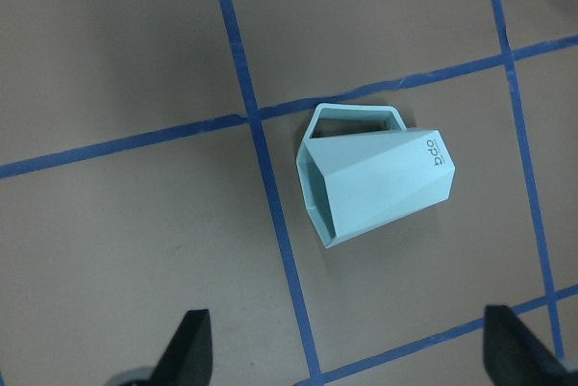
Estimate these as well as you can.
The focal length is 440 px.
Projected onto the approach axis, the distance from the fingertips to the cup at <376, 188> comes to 16 cm.
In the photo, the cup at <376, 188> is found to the right of the gripper.
